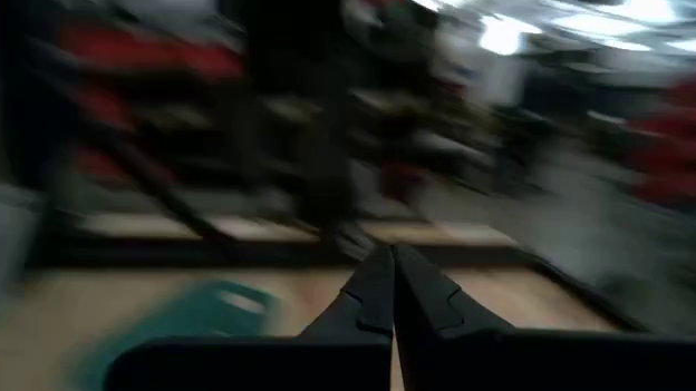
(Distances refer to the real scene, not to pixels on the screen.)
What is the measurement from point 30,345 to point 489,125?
4.157 meters

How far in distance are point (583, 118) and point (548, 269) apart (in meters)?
3.684

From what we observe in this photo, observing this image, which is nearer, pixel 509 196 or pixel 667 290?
pixel 667 290

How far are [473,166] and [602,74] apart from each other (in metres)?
1.474

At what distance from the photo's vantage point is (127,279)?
1.477ft

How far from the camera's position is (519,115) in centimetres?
381.1

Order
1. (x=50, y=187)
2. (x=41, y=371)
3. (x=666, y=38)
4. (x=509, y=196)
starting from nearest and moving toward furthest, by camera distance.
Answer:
(x=41, y=371)
(x=50, y=187)
(x=666, y=38)
(x=509, y=196)

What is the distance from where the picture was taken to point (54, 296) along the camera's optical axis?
0.402 m

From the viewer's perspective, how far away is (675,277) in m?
2.663

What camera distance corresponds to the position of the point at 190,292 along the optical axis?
0.353 m

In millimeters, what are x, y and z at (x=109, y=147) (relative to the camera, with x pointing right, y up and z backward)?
(-289, 58, -438)

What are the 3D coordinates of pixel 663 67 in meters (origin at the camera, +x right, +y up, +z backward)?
(2.763, 1.125, -3.144)

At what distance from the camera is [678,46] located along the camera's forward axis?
3.060 m

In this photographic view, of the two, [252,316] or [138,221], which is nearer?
[252,316]

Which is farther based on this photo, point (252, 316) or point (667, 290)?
point (667, 290)

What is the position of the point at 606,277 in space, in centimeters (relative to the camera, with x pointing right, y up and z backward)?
(183.7, -58.7, -254.3)

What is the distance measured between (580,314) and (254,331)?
1.421ft

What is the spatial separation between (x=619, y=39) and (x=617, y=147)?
3.224ft

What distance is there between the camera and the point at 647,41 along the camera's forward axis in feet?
10.323

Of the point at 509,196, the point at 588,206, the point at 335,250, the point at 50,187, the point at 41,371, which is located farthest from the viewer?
the point at 509,196

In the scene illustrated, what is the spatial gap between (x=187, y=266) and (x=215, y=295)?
0.145m

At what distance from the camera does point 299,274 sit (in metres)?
0.509

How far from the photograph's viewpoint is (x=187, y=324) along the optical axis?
35.3cm
